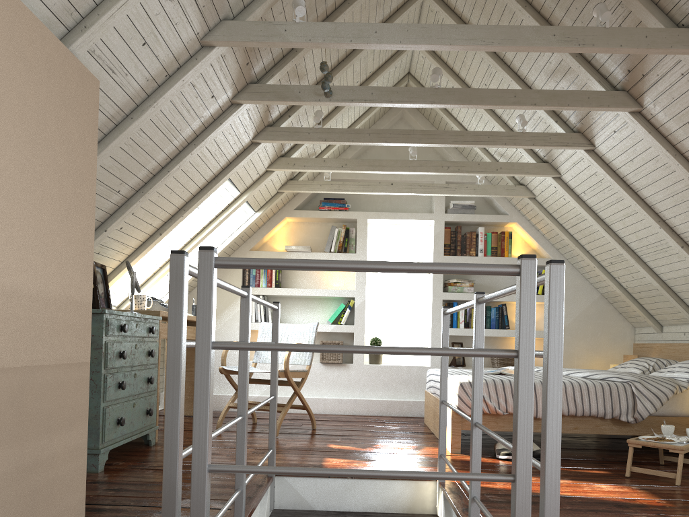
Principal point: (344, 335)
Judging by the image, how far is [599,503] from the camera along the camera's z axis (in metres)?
2.47

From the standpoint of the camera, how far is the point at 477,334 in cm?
201

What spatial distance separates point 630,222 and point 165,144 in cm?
300

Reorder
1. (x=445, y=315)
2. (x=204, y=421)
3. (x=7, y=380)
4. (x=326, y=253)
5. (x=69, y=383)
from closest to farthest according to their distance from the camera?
1. (x=204, y=421)
2. (x=7, y=380)
3. (x=69, y=383)
4. (x=445, y=315)
5. (x=326, y=253)

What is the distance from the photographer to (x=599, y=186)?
3.94 m

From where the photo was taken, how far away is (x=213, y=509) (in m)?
2.23

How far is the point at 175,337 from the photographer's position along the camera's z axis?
1.26m

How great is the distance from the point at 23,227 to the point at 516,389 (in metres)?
1.39

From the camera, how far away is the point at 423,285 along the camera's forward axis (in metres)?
5.61

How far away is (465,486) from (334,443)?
167 cm

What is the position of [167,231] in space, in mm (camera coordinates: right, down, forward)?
(-1118, -655, 3745)

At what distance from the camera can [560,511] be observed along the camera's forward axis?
7.59 feet

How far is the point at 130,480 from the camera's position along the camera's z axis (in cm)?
262

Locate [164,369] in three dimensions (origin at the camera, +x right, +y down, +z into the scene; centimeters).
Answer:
(-164, 31, 540)

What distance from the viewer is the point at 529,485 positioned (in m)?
1.17

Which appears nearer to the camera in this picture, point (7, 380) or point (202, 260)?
point (202, 260)

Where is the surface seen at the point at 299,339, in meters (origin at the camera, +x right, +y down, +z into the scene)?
(-0.34, 0.03, 4.43)

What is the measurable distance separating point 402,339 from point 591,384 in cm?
243

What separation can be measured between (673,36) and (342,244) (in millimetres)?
3342

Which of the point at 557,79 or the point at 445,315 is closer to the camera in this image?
the point at 445,315

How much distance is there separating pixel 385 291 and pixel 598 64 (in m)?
3.00

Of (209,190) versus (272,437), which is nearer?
(272,437)

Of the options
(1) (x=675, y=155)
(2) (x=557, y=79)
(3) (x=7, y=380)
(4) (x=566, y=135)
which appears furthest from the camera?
(4) (x=566, y=135)
